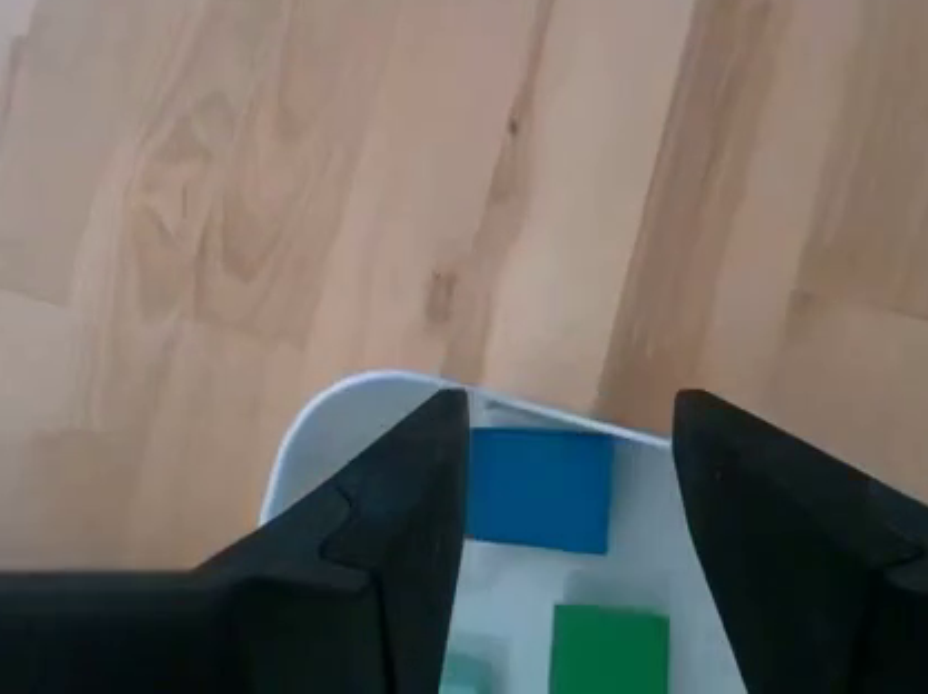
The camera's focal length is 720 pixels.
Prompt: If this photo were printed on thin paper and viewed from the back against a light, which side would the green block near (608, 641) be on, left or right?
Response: Left

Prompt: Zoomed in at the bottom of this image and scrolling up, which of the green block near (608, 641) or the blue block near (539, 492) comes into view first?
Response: The green block

